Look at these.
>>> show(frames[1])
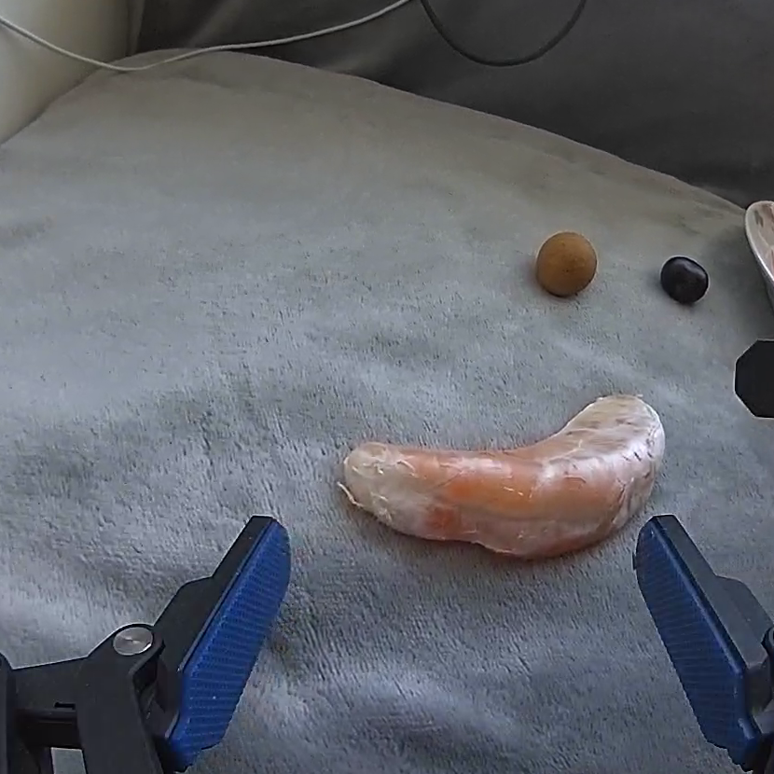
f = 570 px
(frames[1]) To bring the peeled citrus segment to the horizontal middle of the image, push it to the left.
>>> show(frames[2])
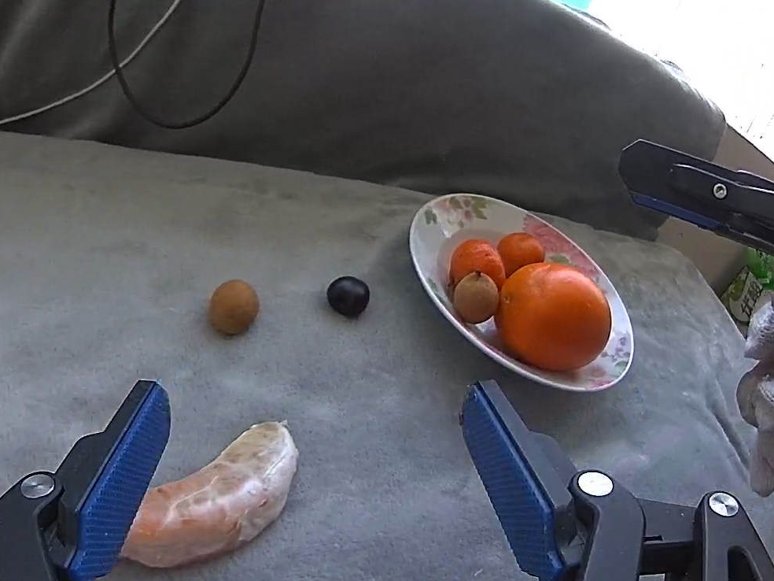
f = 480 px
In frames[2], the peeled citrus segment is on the left.
